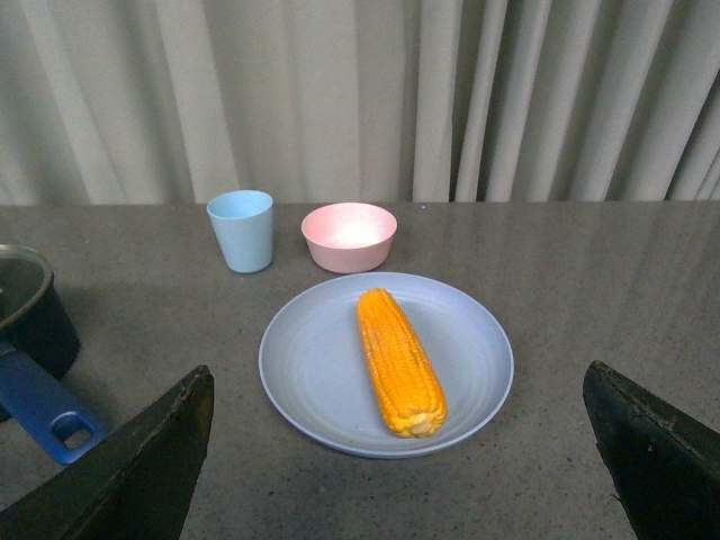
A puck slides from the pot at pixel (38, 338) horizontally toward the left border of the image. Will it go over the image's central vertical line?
no
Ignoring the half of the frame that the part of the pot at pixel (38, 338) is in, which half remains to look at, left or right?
right
